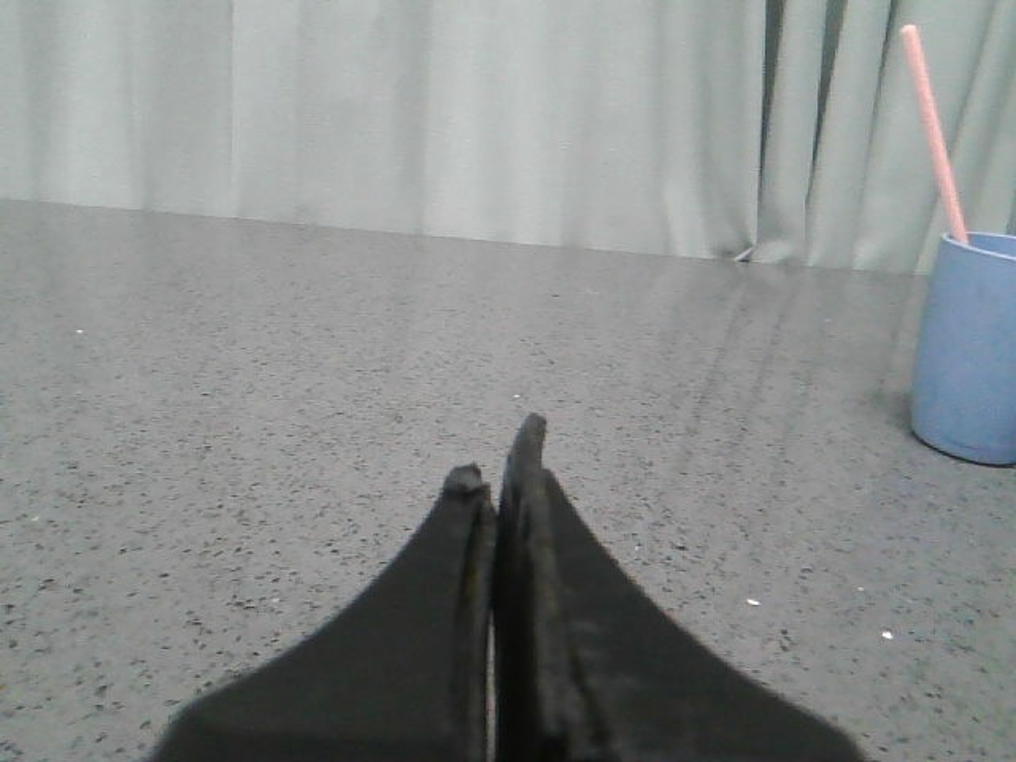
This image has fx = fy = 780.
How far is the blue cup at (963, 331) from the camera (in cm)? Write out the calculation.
Real span: about 10.6 cm
Edges: (963, 245), (963, 457)
Span in the image = 457 - 245 = 212 px
Distance = focal length * real span / span in the image = 780 * 10.6 / 212 = 39.0 cm
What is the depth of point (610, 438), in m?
0.382
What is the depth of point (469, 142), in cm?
75.6
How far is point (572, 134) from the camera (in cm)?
75.4
